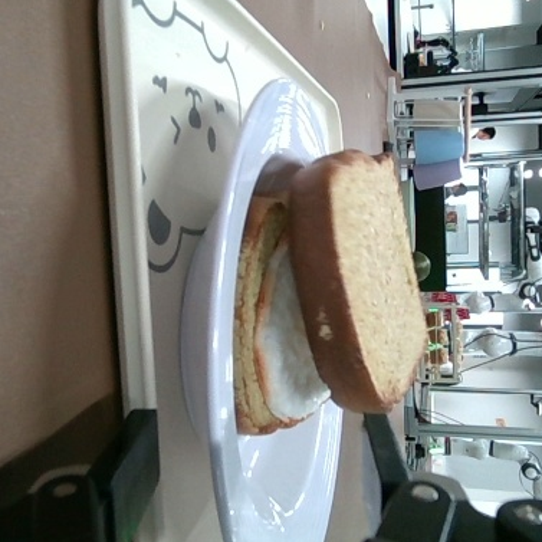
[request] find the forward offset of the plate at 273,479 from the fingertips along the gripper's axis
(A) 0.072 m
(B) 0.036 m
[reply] (A) 0.072 m
